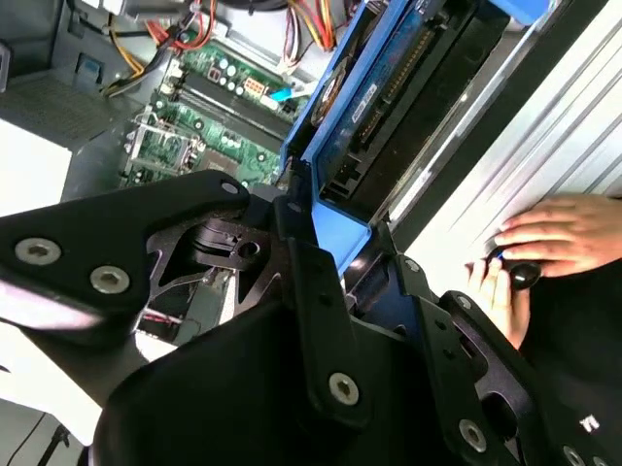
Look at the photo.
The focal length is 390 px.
(1) Depth of the point at (x=262, y=26) from the viewer?
Solution: 376 millimetres
(2) Depth of the point at (x=205, y=365) from the viewer?
Solution: 64 millimetres
(3) Depth of the point at (x=57, y=239) from the viewer?
Solution: 67 millimetres
(4) Depth of the point at (x=420, y=258) from the viewer?
Solution: 519 millimetres
(5) Depth of the point at (x=365, y=204) from the viewer?
Solution: 144 millimetres
(6) Depth of the point at (x=181, y=73) from the viewer?
Solution: 368 millimetres
(7) Is the point at (x=123, y=263) out past 100 millimetres from the camera?
Solution: no
(8) How much is the distance from the point at (x=262, y=26) to the point at (x=420, y=258)?
Solution: 340 millimetres
